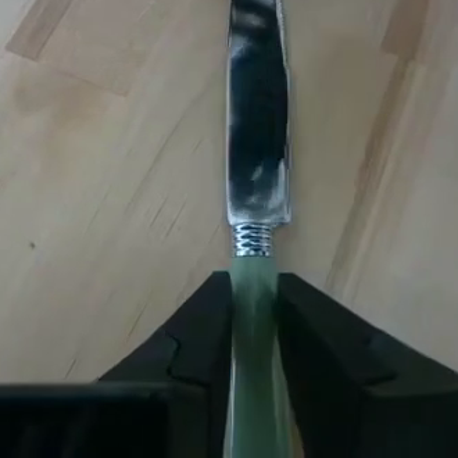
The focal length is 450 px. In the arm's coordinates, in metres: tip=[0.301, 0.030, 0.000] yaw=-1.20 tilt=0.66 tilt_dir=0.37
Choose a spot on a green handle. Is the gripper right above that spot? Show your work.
Green handle: at (253, 304)
Where the gripper would land: (255, 291)
Error right in the image ≈ -0.001 m
Error up in the image ≈ -0.004 m
Image right, in the arm's axes = (cos(yaw), sin(yaw)) = (cos(-1.20), sin(-1.20)) = (0.362, -0.932)
Image up, in the arm's axes = (-sin(yaw), cos(yaw)) = (0.932, 0.362)
Move = error right × image right + error up × image up = -0.001 × (0.362, -0.932) + (-0.004) × (0.932, 0.362) = (-0.004, -0.001) m
New position = tip + move = (0.301, 0.030) + (-0.004, -0.001) = (0.297, 0.029) m
Length of the move = √((-0.004)² + (-0.001)²) = 0.004 m
Lined up (within 0.02 m)? 0.004 < 0.02, so yes
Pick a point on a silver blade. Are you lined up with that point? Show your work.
Silver blade: at (260, 167)
Where the gripper would land: (255, 291)
Error right in the image ≈ 0.002 m
Error up in the image ≈ 0.031 m
Image right, in the arm's axes = (cos(yaw), sin(yaw)) = (cos(-1.20), sin(-1.20)) = (0.362, -0.932)
Image up, in the arm's axes = (-sin(yaw), cos(yaw)) = (0.932, 0.362)
Move = error right × image right + error up × image up = 0.002 × (0.362, -0.932) + 0.031 × (0.932, 0.362) = (0.030, 0.009) m
New position = tip + move = (0.301, 0.030) + (0.030, 0.009) = (0.331, 0.039) m
Length of the move = √(0.030² + 0.009²) = 0.031 m
Lined up (within 0.02 m)? 0.031 ≥ 0.02, so no
